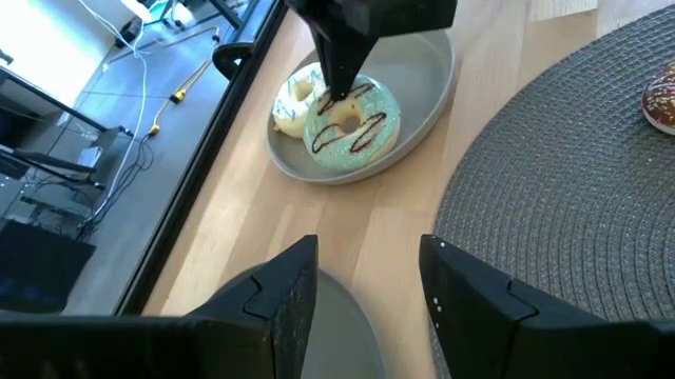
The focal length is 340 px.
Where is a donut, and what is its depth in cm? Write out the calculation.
Location: (352, 125)
Endpoints: (306, 149), (396, 102)
Span in pixels = √((396 - 306)² + (149 - 102)²) = 102 px
Real span ≈ 8.1 cm
Distance = focal length × real span / span in pixels = 340 × 8.1 / 102 = 27.0 cm
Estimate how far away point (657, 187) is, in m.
0.178
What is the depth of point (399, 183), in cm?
26.5
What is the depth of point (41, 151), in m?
3.405
